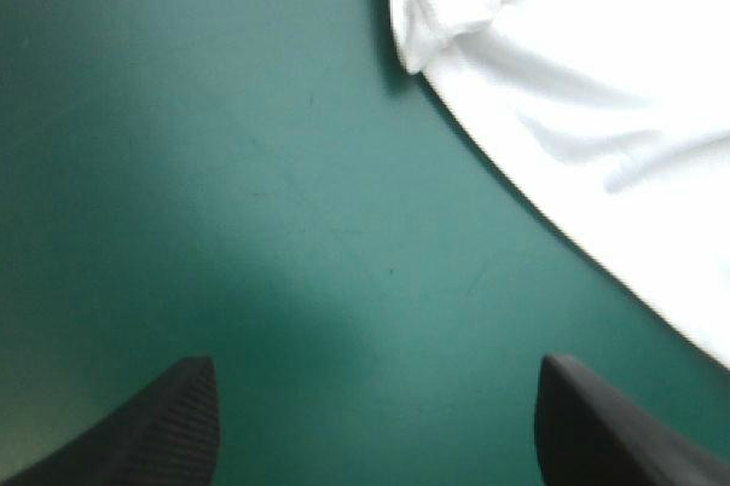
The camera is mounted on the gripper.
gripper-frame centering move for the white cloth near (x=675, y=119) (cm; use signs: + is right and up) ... [14.2, 2.4]
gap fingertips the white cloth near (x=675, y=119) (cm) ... 23.7
